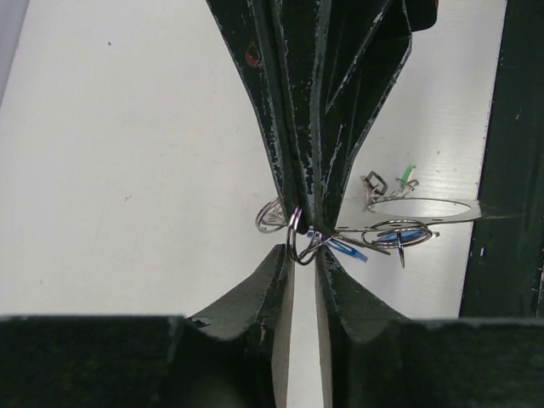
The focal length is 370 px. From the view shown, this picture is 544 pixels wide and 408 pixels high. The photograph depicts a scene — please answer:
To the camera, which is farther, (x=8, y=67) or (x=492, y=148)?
(x=8, y=67)

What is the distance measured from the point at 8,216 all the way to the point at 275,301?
0.63 meters

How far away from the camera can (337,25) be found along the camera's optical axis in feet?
0.35

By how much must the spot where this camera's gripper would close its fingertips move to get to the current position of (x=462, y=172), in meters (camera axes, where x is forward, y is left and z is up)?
(0.190, -0.170, 0.049)

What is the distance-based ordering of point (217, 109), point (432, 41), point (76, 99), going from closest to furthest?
point (432, 41)
point (217, 109)
point (76, 99)

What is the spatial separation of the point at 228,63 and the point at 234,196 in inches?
6.62

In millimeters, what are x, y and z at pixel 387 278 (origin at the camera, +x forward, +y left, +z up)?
(353, -113, -73)

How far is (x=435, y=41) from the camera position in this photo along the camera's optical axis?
367mm

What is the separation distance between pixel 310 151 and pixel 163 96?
0.44 metres

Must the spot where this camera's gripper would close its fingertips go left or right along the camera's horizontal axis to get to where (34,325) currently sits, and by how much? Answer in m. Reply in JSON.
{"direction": "left", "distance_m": 0.035}

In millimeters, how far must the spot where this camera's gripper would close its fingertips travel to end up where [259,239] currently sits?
267

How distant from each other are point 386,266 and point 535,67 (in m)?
0.24

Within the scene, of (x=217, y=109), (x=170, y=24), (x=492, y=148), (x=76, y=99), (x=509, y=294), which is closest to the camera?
(x=509, y=294)

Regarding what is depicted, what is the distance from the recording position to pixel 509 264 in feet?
1.03

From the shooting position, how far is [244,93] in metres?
0.45

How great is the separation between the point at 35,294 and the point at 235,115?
38.0 centimetres

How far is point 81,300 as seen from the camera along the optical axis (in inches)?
19.97

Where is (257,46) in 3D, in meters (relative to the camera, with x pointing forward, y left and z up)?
(0.101, 0.004, 0.043)

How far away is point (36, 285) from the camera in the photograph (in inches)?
21.41

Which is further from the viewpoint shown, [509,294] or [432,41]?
[432,41]

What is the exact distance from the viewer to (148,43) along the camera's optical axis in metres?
0.52

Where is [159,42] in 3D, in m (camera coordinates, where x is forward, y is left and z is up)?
(0.509, 0.149, 0.215)

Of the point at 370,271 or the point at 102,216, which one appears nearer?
the point at 370,271

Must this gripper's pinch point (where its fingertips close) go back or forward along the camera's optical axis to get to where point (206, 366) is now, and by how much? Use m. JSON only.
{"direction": "back", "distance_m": 0.114}

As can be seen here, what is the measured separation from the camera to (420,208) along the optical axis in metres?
0.35

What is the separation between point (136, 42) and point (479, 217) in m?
0.49

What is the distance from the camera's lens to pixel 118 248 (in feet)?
1.62
